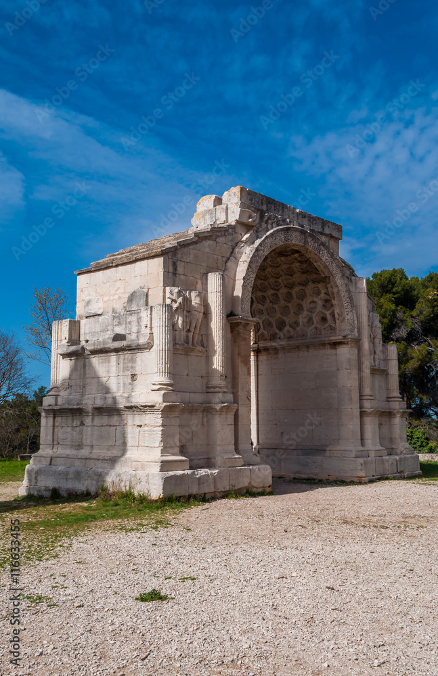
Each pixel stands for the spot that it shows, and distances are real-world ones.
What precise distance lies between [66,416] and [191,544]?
17.6ft

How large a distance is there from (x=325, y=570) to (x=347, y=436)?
8.74 meters

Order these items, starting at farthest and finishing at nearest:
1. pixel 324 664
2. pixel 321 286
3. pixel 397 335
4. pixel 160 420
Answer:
pixel 397 335 → pixel 321 286 → pixel 160 420 → pixel 324 664

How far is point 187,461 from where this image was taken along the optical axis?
10047 mm

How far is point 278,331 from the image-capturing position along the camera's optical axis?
16297mm

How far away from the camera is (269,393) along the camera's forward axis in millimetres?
16297

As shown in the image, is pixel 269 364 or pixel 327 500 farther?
pixel 269 364

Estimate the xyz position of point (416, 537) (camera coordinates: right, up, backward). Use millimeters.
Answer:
(2545, -2576, -7793)

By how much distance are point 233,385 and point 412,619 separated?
7.25 m

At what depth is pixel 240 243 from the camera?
12.2 meters

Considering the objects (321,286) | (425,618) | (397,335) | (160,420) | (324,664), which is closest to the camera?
(324,664)

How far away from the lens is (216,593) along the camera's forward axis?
17.2 feet

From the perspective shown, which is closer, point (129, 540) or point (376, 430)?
point (129, 540)

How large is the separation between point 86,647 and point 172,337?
6610 millimetres

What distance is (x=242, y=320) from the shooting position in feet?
38.3

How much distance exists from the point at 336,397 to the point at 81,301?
6.65 meters

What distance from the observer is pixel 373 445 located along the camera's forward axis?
14938 millimetres

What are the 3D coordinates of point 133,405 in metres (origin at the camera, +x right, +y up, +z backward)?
(-1.46, -1.15, -10.25)

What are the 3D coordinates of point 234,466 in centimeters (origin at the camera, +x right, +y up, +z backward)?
(28, -233, -1095)

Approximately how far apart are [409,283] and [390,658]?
1084 inches

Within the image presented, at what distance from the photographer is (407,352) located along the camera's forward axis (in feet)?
92.1

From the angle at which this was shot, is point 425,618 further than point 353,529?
No

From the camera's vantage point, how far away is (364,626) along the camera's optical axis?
4.48 meters
